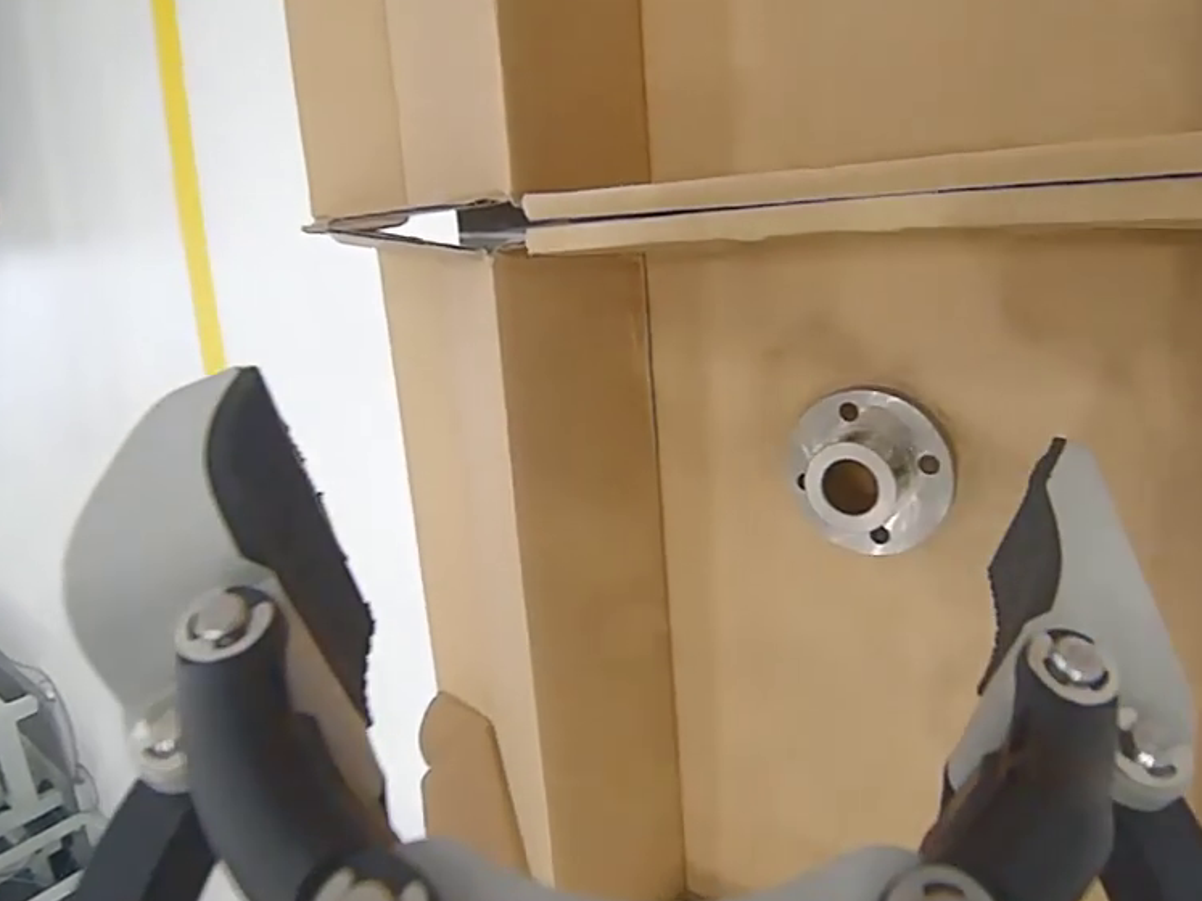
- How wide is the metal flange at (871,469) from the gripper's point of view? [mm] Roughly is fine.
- About 48 mm
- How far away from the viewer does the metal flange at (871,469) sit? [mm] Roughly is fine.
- About 234 mm
